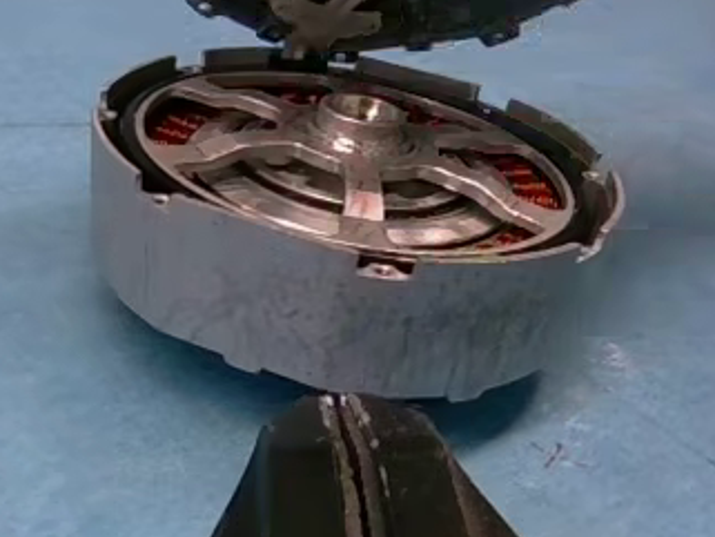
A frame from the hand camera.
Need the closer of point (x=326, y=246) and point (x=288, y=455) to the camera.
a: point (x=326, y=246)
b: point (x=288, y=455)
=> b
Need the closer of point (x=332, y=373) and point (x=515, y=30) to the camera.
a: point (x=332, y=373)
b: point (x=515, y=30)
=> a
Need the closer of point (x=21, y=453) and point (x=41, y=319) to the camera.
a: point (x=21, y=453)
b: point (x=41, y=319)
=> a
